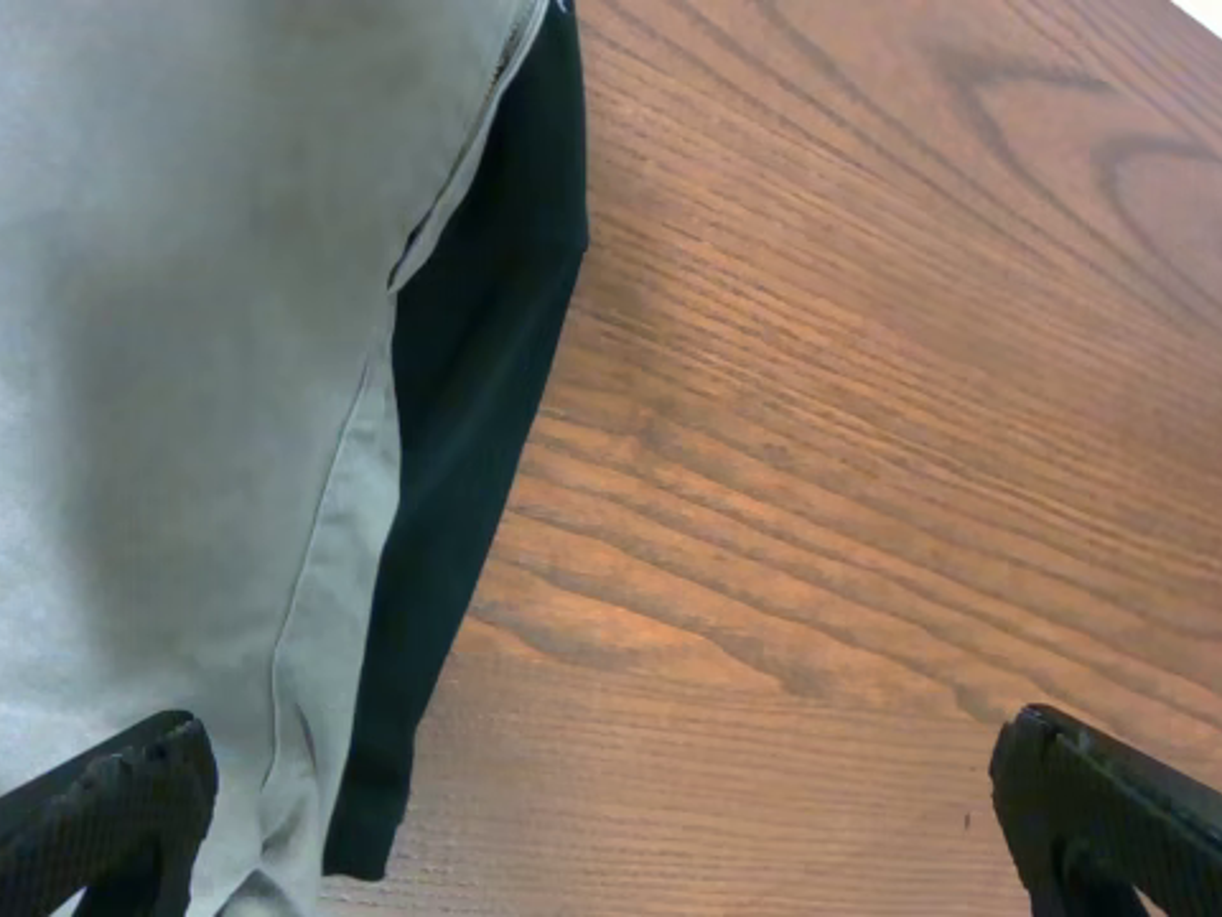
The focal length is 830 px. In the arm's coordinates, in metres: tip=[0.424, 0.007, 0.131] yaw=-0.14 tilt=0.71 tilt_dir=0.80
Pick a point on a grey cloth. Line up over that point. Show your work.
Grey cloth: pixel (118, 189)
Spot straight below the gripper: (377, 635)
Offset right in the picture ≈ -0.062 m
Offset up in the picture ≈ 0.099 m
Picture right, in the arm's axes = (cos(yaw), sin(yaw)) = (cos(-0.14), sin(-0.14)) = (0.990, -0.140)
Picture up, in the arm's axes = (-sin(yaw), cos(yaw)) = (0.140, 0.990)
Move = offset right * picture right + offset up * picture up = -0.062 * (0.990, -0.140) + 0.099 * (0.140, 0.990) = (-0.048, 0.107) m
Target = tip + move = (0.424, 0.007) + (-0.048, 0.107) = (0.376, 0.114) m
Distance to move = sqrt((-0.048)^2 + 0.107^2) = 0.117 m
Lined up to begin with (within 0.02 m)? 0.117 >= 0.02, so no
